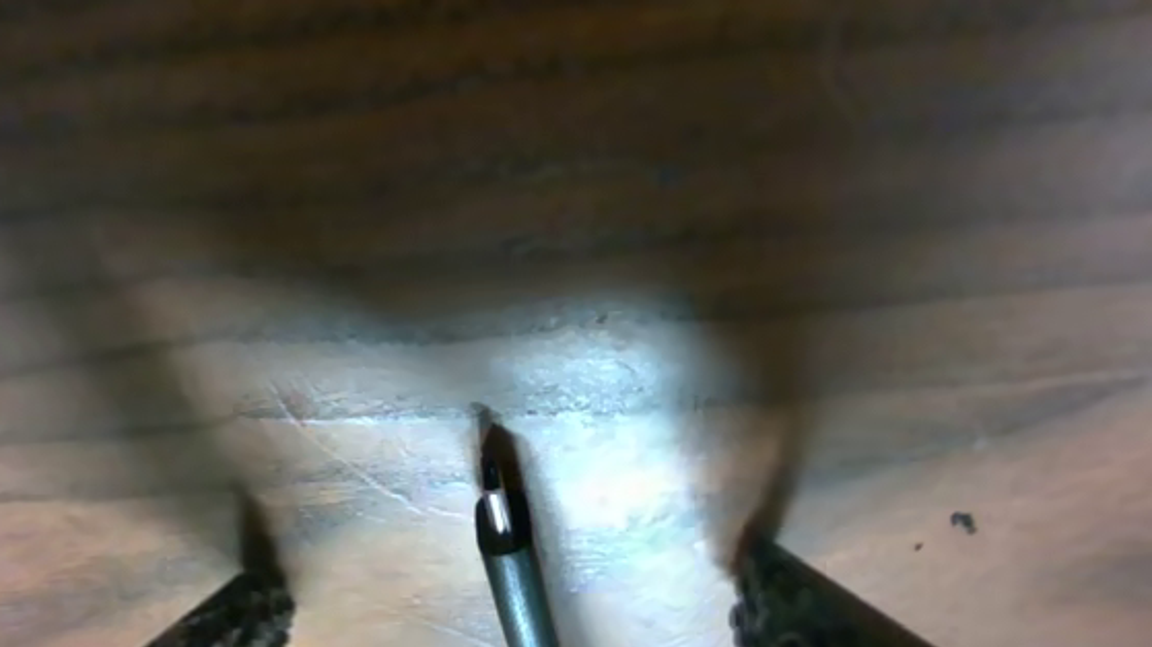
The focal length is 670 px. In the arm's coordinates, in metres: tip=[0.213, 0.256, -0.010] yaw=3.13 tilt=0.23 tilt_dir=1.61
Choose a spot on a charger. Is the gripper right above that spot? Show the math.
Charger: at (512, 557)
Going straight down, the gripper lands at: (489, 590)
Gap right in the picture ≈ 0.003 m
Gap up in the picture ≈ 0.021 m
Picture right, in the arm's axes = (cos(yaw), sin(yaw)) = (cos(3.13), sin(3.13)) = (-1.000, 0.012)
Picture up, in the arm's axes = (-sin(yaw), cos(yaw)) = (-0.012, -1.000)
Move = gap right × picture right + gap up × picture up = 0.003 × (-1.000, 0.012) + 0.021 × (-0.012, -1.000) = (-0.003, -0.021) m
Target = tip + move = (0.213, 0.256) + (-0.003, -0.021) = (0.210, 0.235) m
Length of the move = √((-0.003)² + (-0.021)²) = 0.021 m
Lined up (within 0.02 m)? 0.021 ≥ 0.02, so no
